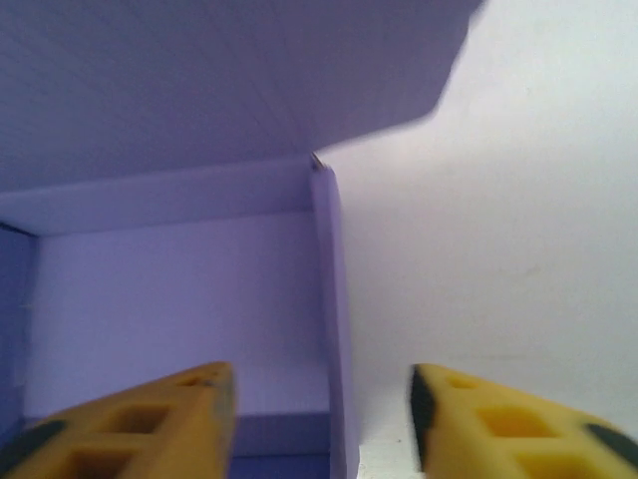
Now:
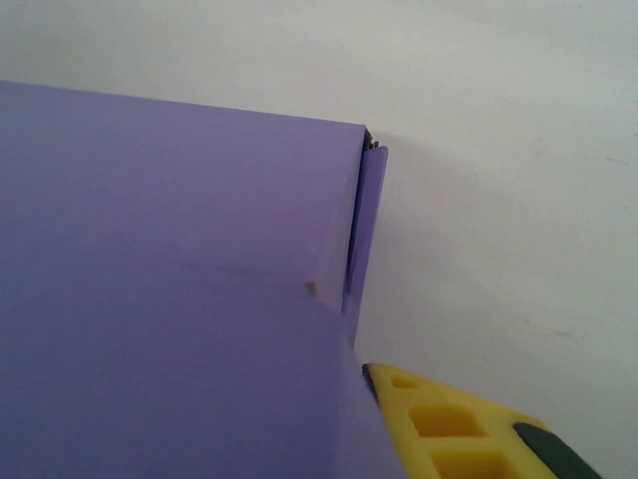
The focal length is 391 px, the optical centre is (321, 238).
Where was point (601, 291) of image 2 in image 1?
[555, 218]
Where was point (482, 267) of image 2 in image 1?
[446, 235]
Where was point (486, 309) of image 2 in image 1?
[461, 272]
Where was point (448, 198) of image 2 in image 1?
[395, 181]
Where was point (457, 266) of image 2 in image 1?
[423, 242]
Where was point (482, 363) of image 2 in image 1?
[472, 320]
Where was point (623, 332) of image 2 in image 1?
[584, 248]
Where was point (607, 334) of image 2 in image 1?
[571, 255]
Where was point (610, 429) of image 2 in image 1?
[594, 337]
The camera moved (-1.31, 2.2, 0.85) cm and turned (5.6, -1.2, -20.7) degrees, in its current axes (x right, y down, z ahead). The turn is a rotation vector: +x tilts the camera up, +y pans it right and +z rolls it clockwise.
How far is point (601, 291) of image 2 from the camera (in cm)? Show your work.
Match in image 1: (555, 218)
Lens distortion: small
With the camera's turn undone = (555, 218) rotated by (-5.6, 1.2, 20.7) degrees = (553, 343)
Shift in y = 343 − 291 = 52 px
Pixels from centre = 343 − 238 = 105 px
Depth = (focal length × move down − pixels from centre × move ahead) / shift = (391 × 2.2 − 105 × 0.85) / 52 = (860.2 − 89.25) / 52 = 770.95 / 52 = 14.8 cm
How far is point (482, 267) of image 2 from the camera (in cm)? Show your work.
Match in image 1: (446, 235)
Lens distortion: small
With the camera's turn undone = (446, 235) rotated by (-5.6, 1.2, 20.7) degrees = (442, 319)
Shift in y = 319 − 267 = 52 px
Pixels from centre = 319 − 238 = 81 px
Depth = (focal length × move down − pixels from centre × move ahead) / shift = (391 × 2.2 − 81 × 0.85) / 52 = (860.2 − 68.85) / 52 = 791.35 / 52 = 15.2 cm
